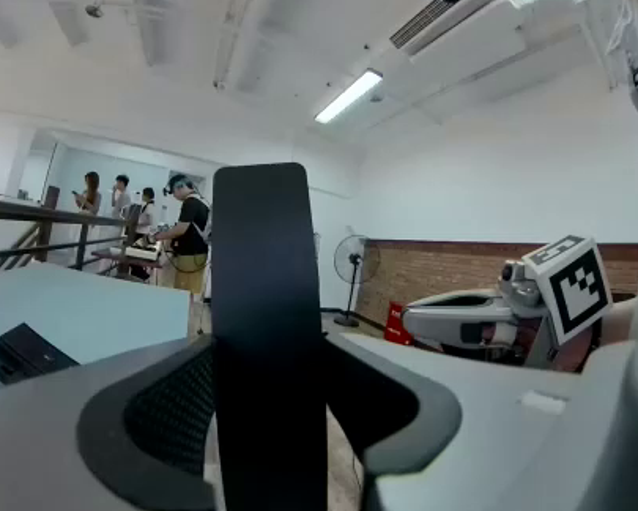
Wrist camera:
The nearer to the camera, of pixel <415, 357> and pixel <396, 136>, is pixel <415, 357>.
The nearer to the camera, of pixel <196, 43> and pixel <369, 232>, is pixel <196, 43>.
The nearer to the camera, of pixel <180, 281> and pixel <410, 149>, is pixel <180, 281>.
The z-distance from the camera to pixel <285, 125> is 11.8 ft.
The distance separating pixel <369, 232> and pixel <396, 136> is roughly 5.6 ft.
